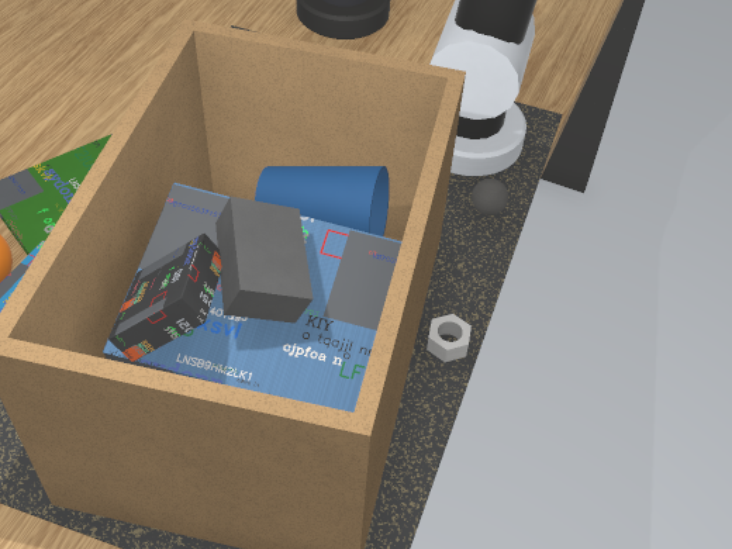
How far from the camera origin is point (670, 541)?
4.937 feet

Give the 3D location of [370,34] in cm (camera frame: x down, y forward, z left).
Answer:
(-31.6, 121.5, -0.7)

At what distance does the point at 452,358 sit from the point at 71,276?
1.195 ft

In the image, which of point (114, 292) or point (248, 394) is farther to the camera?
point (114, 292)

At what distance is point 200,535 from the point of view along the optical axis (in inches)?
29.53

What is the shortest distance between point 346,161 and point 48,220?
31.5 cm

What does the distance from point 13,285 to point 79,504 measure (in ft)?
0.730

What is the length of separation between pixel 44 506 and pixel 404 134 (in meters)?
0.453

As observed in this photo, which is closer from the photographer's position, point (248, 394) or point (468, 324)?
point (248, 394)

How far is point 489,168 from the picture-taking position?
1036 millimetres

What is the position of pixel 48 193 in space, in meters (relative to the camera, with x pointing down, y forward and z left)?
(-0.085, 0.981, 0.333)

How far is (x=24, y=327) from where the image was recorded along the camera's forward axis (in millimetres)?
630

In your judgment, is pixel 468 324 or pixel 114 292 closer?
pixel 114 292

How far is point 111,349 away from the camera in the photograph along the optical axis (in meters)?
0.728

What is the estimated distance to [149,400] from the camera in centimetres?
60.1

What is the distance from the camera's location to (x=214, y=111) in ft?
2.958

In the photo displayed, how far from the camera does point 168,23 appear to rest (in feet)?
3.968
